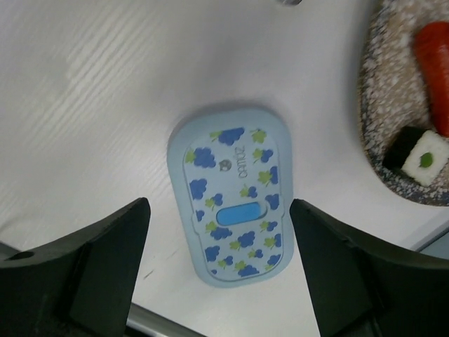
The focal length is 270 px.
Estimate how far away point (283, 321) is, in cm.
33.9
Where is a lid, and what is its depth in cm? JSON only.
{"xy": [235, 193], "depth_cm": 23.6}
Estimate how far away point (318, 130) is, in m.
0.230
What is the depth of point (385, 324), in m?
0.070
